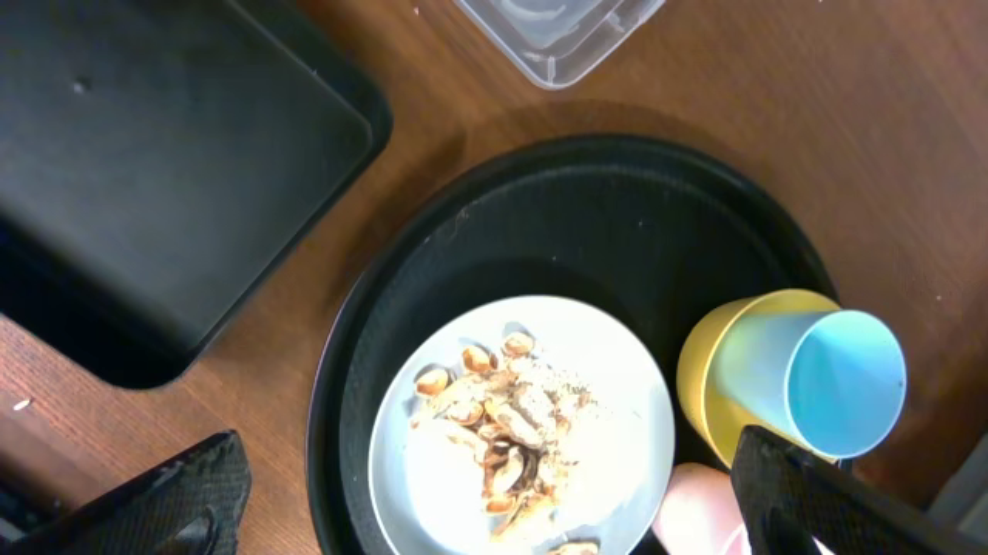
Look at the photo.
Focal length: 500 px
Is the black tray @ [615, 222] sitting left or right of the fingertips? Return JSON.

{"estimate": "right"}

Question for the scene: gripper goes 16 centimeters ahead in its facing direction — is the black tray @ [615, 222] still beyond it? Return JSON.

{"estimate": true}

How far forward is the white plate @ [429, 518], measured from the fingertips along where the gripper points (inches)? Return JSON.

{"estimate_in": 5.3}

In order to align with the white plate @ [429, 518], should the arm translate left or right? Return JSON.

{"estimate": "left"}

